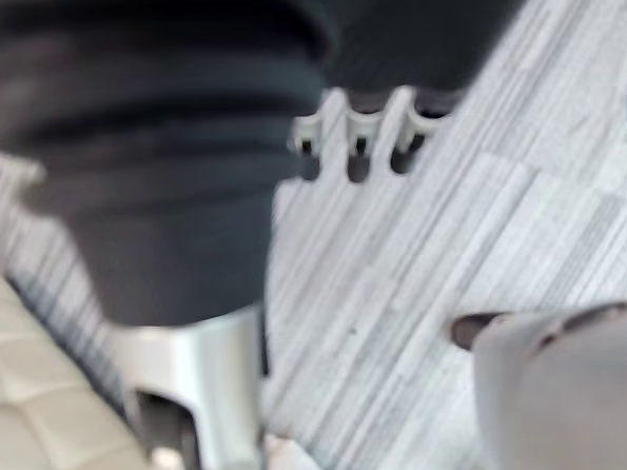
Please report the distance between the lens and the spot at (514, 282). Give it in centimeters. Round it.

Roughly 48 centimeters.

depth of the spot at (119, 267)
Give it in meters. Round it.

Its depth is about 0.05 meters.

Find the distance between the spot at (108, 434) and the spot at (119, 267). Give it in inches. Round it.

It comes to 28 inches.

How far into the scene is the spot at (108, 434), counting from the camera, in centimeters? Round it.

Maybe 56 centimeters.

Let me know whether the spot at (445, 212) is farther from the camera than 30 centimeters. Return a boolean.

true

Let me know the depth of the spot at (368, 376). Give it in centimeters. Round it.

It's 52 centimeters away.

